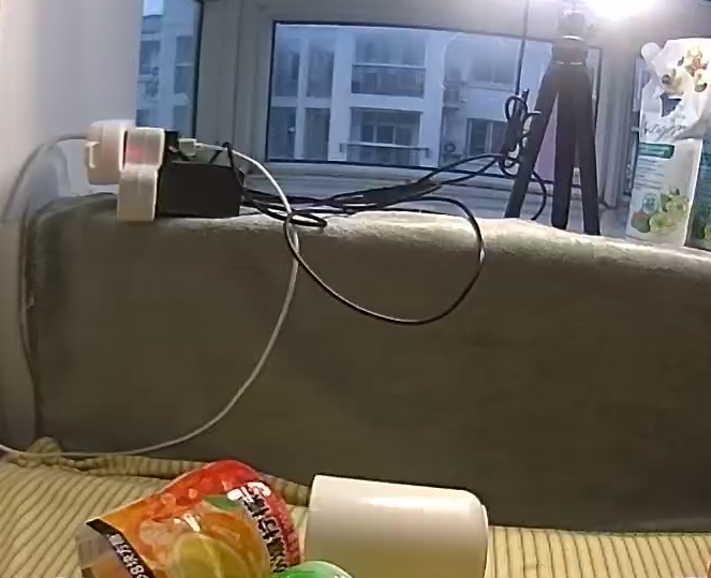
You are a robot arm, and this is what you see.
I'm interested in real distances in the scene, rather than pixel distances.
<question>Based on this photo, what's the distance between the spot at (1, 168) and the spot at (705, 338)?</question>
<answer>The distance is about 60.3 cm.</answer>
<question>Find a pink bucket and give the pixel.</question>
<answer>The camera can't see the pink bucket from here.</answer>
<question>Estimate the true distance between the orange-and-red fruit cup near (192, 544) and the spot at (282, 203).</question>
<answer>Just about 29.4 cm.</answer>
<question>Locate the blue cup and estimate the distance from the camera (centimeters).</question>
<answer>This image doesn't seem to have a blue cup in it.</answer>
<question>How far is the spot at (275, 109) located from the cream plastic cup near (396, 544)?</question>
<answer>About 109.3 cm, straight-line.</answer>
